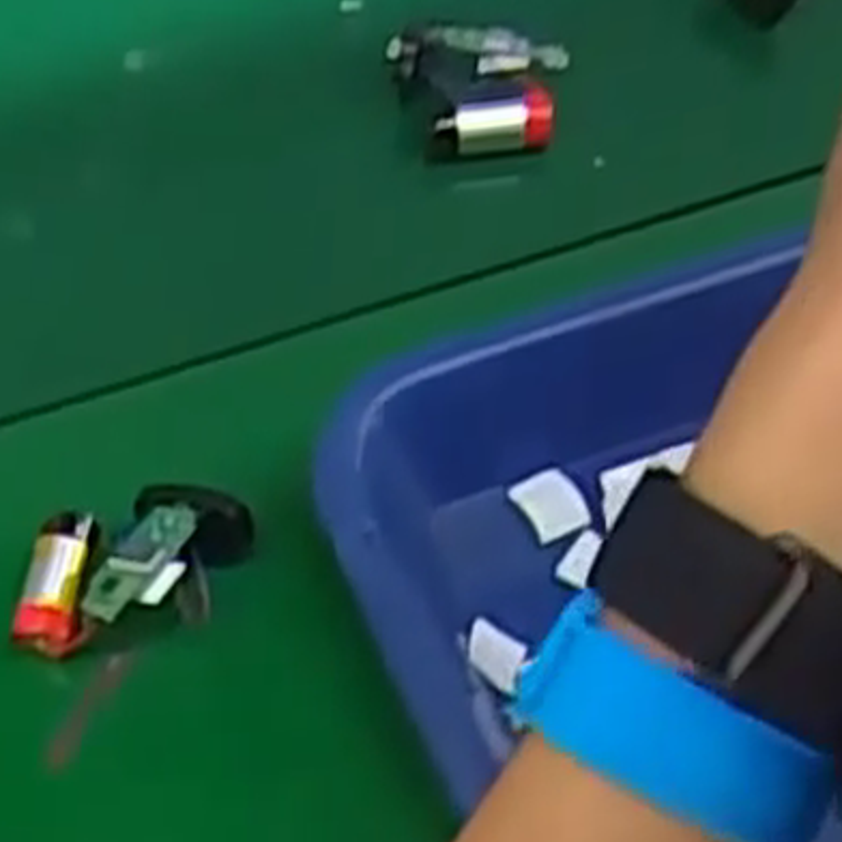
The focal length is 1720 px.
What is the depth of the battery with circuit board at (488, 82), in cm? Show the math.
Endpoints: (384, 58), (570, 58)
True span ≈ 5.7 cm
Apparent span = 570 − 384 = 186 px
Depth = focal length × true span ÷ apparent span = 1720 × 5.7 ÷ 186 = 52.7 cm
